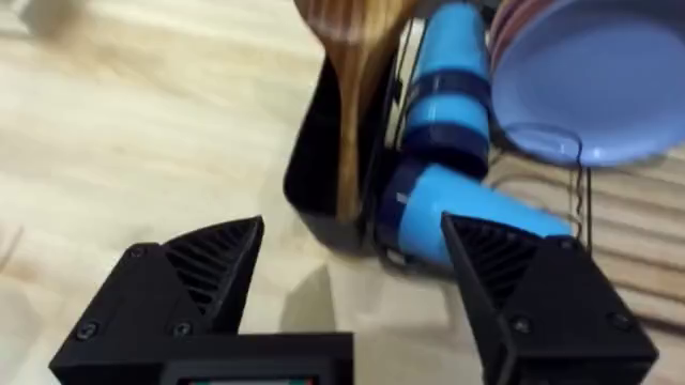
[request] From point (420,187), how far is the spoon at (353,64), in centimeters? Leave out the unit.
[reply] 10.0
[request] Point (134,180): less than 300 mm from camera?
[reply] no
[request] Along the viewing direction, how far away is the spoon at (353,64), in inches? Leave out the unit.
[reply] 9.4
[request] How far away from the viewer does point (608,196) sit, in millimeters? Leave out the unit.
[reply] 384
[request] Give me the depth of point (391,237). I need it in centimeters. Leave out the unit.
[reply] 29.8
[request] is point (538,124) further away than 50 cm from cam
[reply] no
